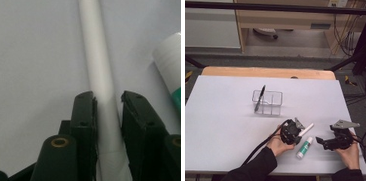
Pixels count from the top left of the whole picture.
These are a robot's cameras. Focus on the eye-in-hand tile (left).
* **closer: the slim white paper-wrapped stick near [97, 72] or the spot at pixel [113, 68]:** The slim white paper-wrapped stick near [97, 72]
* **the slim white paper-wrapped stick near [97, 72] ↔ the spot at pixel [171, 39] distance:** 1.6 inches
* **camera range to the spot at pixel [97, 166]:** 3.6 inches
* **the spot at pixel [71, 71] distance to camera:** 4.8 inches
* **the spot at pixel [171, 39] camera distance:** 4.2 inches
